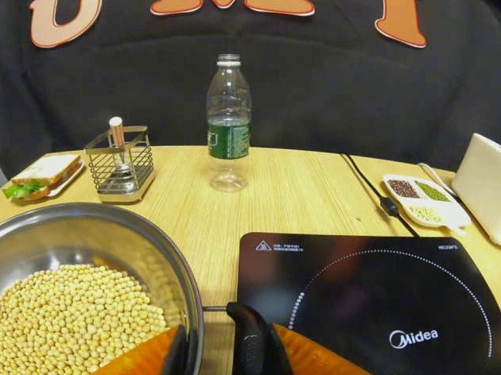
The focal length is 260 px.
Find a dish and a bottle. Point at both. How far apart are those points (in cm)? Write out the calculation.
Dish: at (423, 199), depth ≈ 35.0 cm
Bottle: at (228, 124), depth ≈ 32.7 cm
Gap across the image ≈ 36.3 cm
Depth gap = 35.0 - 32.7 = 2.3 cm
Distance = sqrt(gap across the image^2 + depth gap^2) = sqrt(36.3^2 + 2.3^2) = 36.4 cm
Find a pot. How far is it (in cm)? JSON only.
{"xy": [64, 303], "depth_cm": 19.2}
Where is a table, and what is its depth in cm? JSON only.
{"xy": [285, 191], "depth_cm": 40.6}
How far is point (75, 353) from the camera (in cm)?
15.2
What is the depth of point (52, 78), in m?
0.480
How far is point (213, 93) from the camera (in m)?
0.308
